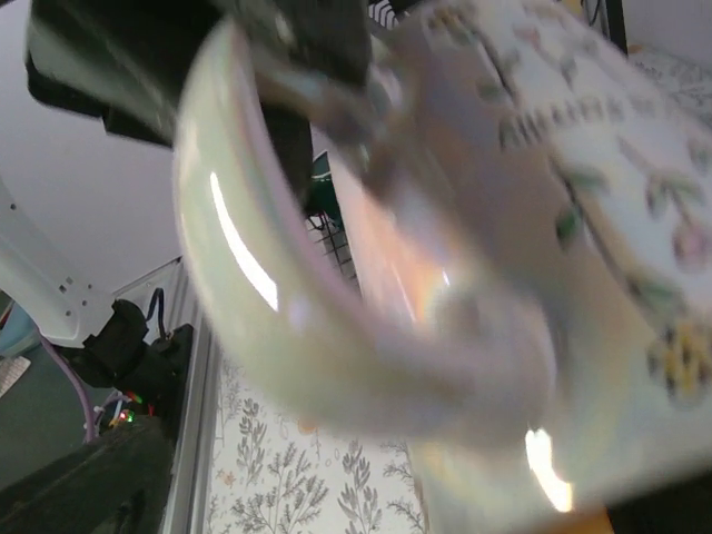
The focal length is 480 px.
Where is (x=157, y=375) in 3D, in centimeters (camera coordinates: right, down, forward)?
(-24.4, 13.4, 60.1)

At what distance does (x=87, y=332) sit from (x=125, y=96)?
491 mm

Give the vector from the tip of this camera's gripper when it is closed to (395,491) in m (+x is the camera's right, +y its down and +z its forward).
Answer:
(0.026, 0.151, 0.297)

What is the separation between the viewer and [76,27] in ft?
0.331

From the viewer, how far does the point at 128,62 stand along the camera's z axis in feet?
0.304

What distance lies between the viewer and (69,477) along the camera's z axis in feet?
0.230

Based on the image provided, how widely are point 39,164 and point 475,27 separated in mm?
824

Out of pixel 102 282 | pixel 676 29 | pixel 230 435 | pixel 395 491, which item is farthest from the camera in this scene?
pixel 102 282

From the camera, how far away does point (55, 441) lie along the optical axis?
66.6cm

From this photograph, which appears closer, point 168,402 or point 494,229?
point 494,229

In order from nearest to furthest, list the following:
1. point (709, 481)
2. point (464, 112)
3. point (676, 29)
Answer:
1. point (709, 481)
2. point (464, 112)
3. point (676, 29)

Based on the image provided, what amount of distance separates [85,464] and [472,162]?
0.077 m

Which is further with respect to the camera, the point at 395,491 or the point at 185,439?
the point at 185,439

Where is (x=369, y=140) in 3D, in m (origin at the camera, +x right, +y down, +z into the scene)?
(0.003, -0.024, 0.093)

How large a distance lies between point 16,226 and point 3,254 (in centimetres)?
2.7

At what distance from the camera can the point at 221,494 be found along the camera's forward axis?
47.8cm

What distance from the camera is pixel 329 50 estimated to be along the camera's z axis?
0.071 metres

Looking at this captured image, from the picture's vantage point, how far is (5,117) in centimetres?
69.4

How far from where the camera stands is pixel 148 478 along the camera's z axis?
89 millimetres

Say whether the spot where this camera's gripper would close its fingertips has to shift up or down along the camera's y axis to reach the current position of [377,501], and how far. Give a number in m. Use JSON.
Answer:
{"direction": "down", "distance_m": 0.160}

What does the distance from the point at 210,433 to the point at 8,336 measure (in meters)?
0.608

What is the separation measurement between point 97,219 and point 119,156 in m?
0.125

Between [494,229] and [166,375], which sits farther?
[166,375]

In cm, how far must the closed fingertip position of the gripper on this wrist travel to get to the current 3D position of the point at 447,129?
6.1

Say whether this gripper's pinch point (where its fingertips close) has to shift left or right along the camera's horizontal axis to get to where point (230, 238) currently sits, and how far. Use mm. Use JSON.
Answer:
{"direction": "left", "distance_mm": 21}

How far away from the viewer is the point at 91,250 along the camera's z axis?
84.2 centimetres

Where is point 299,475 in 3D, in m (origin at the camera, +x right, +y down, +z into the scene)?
(-0.052, 0.195, 0.448)
